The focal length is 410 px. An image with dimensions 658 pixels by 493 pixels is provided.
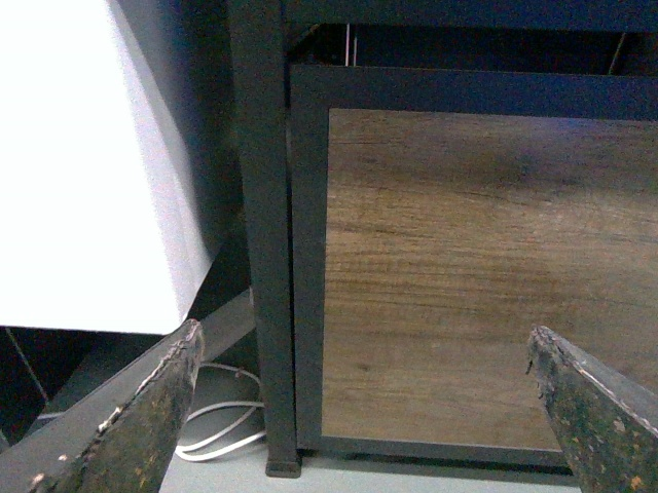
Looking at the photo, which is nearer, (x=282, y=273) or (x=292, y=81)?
(x=292, y=81)

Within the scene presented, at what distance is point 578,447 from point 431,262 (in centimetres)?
28.1

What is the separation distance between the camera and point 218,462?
61.8cm

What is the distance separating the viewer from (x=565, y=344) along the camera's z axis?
0.088 m

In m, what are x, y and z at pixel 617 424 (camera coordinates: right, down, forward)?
(0.052, 0.031, 0.073)

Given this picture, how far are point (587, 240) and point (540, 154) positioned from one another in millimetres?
93

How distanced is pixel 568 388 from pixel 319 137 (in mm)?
250

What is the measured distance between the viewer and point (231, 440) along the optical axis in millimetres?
647

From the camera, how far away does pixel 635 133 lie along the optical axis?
0.954 feet

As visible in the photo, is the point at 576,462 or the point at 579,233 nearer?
the point at 576,462

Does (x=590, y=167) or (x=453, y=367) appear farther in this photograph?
(x=453, y=367)

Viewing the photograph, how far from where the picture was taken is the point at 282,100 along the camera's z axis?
11.07 inches

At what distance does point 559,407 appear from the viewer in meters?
0.087

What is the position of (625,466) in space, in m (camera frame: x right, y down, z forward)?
(0.052, 0.038, 0.071)

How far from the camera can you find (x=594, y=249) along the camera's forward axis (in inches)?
13.44

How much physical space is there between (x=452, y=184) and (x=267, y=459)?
1.702ft

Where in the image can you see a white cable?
(217,435)

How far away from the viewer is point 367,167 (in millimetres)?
313
